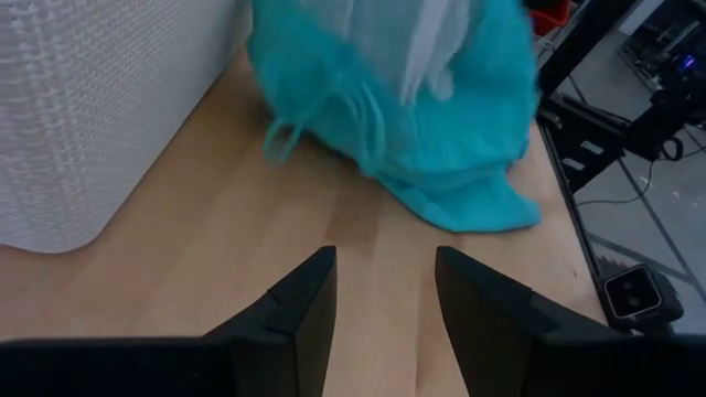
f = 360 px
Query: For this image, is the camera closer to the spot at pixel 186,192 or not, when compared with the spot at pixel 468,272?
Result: No
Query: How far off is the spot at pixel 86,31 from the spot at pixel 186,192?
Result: About 141 millimetres
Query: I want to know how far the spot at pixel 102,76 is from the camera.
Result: About 154 millimetres
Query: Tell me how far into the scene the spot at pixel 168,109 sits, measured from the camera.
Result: About 252 millimetres
